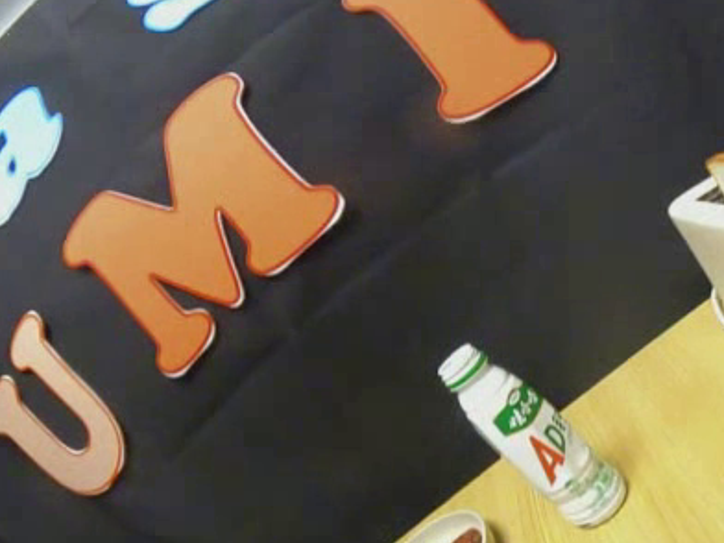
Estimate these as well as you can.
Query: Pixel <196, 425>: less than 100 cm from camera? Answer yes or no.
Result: Yes
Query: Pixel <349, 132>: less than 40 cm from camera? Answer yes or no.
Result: No
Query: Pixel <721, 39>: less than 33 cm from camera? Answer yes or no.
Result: No
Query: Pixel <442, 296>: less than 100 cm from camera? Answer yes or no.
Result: Yes
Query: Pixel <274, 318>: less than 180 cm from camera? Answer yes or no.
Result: Yes
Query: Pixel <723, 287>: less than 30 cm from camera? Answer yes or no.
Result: No
